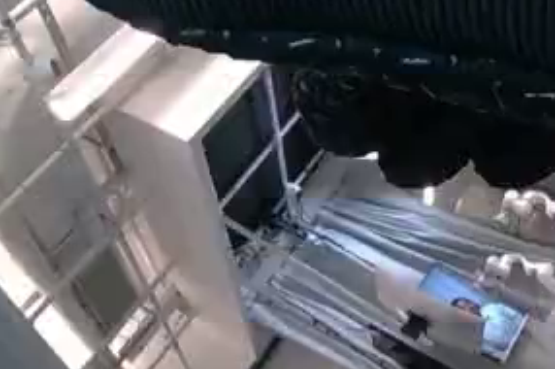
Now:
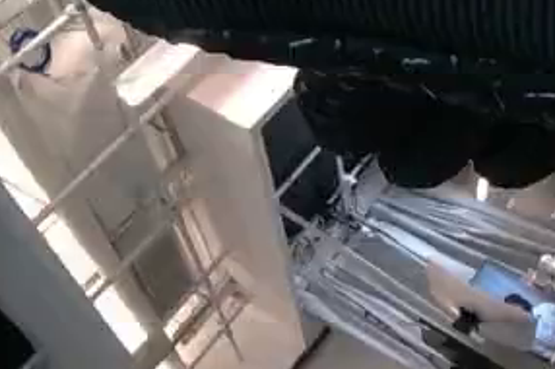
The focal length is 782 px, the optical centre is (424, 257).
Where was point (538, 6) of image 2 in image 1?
on the gripper
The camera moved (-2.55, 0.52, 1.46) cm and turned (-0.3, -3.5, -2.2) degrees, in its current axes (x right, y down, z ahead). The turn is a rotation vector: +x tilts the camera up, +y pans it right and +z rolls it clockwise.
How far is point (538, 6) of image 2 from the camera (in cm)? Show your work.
Same point in image 1: it moves with the camera, so can't triangulate
Depth ≈ 6.4 cm
